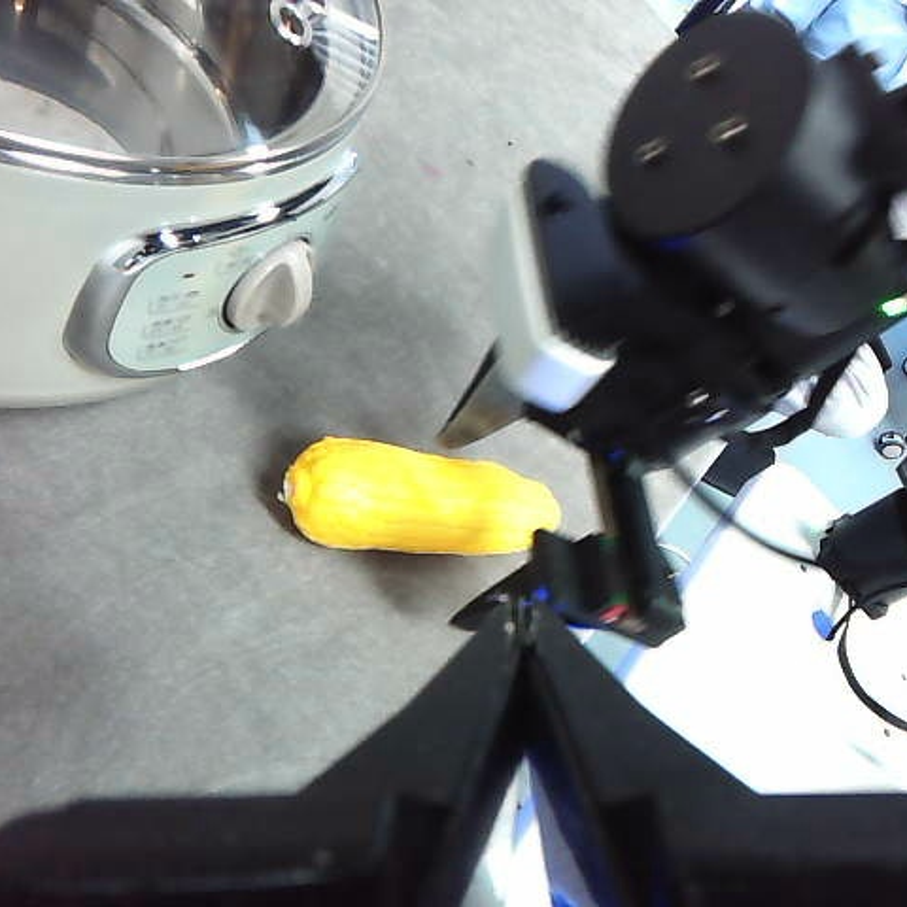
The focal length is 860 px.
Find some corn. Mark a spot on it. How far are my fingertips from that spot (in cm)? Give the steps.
Where the fingertips would meet: at (522, 627), depth: about 13.3 cm
Corn: at (416, 499), depth: about 35.4 cm
Ahead = object depth - fingertip depth = 35.4 - 13.3 = 22.1 cm
Right of the fingertips: about -4.4 cm
Down from the fingertips: about -0.8 cm
Distance = sqrt(ahead^2 + right^2 + down^2) = sqrt(22.1^2 + (-4.4)^2 + (-0.8)^2) = 22.5 cm
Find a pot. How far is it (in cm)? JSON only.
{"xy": [133, 284], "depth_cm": 25.4}
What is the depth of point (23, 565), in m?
0.29
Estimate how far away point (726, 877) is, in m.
0.05
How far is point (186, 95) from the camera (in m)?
0.38
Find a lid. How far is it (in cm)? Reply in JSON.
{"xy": [133, 78], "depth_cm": 37.9}
